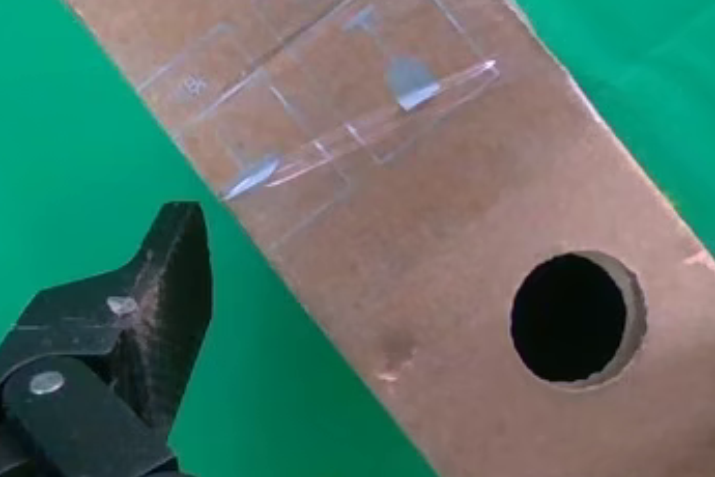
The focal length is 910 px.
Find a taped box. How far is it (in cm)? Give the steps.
Location: (301, 15)
Endpoints: (332, 339), (604, 125)
Size in pixels = √((604 − 332)² + (339 − 125)²) = 346 px
True size ≈ 5.2 cm
Depth = focal length × true size ÷ size in pixels = 910 × 5.2 ÷ 346 = 13.7 cm
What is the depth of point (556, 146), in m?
0.136
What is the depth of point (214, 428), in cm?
37.2
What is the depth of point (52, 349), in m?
0.114
